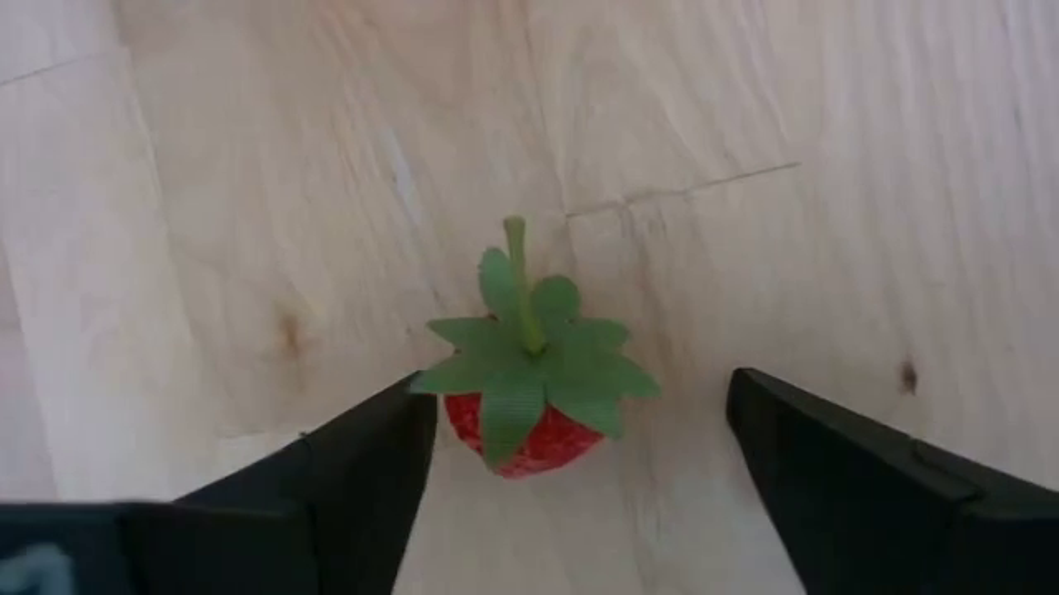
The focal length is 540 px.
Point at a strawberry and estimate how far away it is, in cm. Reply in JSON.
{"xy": [535, 379], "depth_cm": 9.2}
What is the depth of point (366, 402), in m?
0.09
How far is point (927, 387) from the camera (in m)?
0.10
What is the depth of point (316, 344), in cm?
12.2
